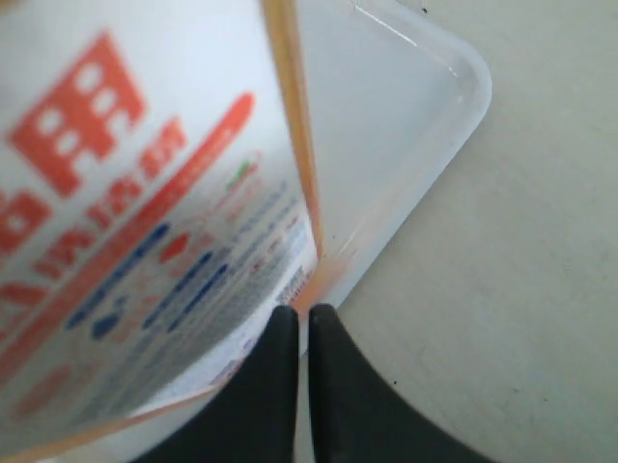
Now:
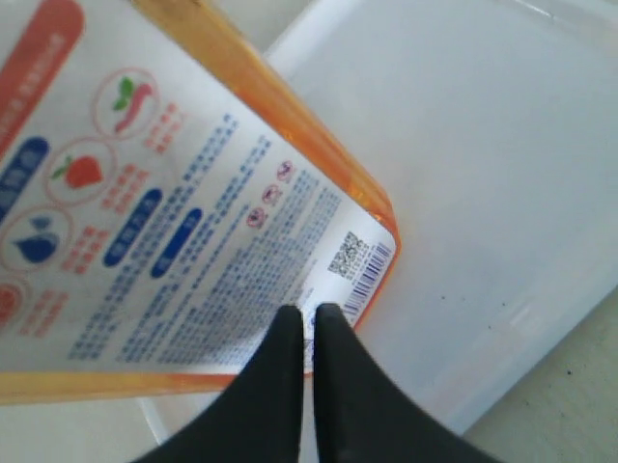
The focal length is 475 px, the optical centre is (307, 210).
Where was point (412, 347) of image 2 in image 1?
hidden
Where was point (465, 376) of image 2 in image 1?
hidden
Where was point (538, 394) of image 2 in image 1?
hidden
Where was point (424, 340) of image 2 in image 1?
hidden
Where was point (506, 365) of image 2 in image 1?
hidden
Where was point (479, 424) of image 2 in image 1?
hidden
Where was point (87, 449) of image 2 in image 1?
out of view
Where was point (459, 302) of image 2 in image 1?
hidden
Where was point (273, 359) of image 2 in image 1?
on the gripper
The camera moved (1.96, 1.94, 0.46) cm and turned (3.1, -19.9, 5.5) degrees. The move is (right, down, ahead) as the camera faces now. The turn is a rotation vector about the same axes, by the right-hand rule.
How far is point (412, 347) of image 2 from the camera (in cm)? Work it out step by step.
Same point in image 1: hidden, so can't triangulate
Depth by eye ≈ 17.9 cm
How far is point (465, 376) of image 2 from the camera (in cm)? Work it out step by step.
Same point in image 1: hidden, so can't triangulate
Depth by eye ≈ 16.8 cm
